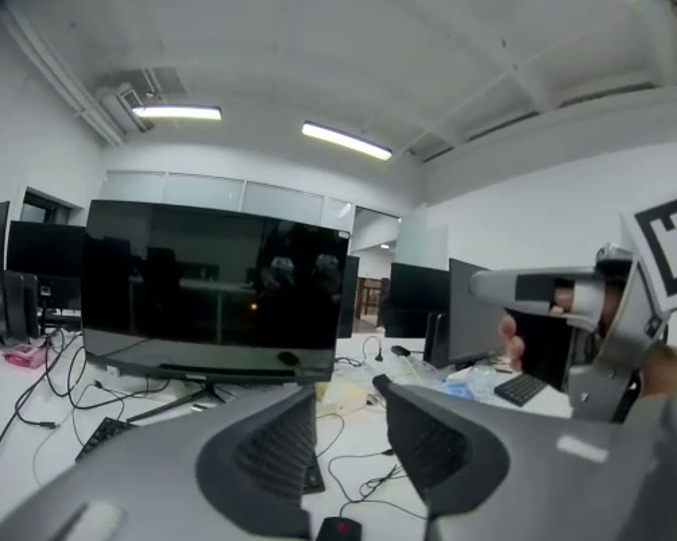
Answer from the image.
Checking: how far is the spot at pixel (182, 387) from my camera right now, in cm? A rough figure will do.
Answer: ~42 cm
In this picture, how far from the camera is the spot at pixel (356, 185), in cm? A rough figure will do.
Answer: ~315 cm
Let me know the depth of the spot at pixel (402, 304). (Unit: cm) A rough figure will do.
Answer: ~90 cm
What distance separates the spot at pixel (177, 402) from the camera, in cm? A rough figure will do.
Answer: ~35 cm
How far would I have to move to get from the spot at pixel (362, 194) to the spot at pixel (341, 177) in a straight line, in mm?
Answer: ~422 mm
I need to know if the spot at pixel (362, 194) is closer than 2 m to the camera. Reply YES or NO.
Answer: NO
